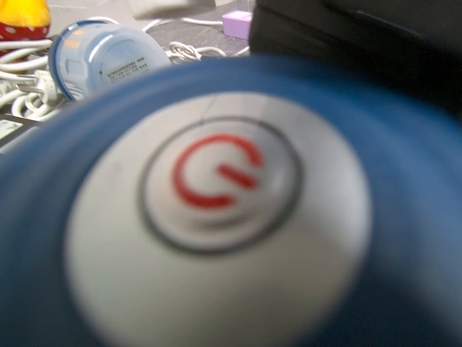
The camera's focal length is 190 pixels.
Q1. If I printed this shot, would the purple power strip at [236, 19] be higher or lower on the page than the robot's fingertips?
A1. Higher

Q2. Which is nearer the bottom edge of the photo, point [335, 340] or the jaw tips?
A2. Point [335, 340]

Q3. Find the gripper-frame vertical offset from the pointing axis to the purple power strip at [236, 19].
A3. Up 15.4 centimeters

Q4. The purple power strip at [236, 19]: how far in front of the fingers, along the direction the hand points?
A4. Around 39.0 centimeters

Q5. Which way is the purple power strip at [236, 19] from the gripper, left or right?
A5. Left

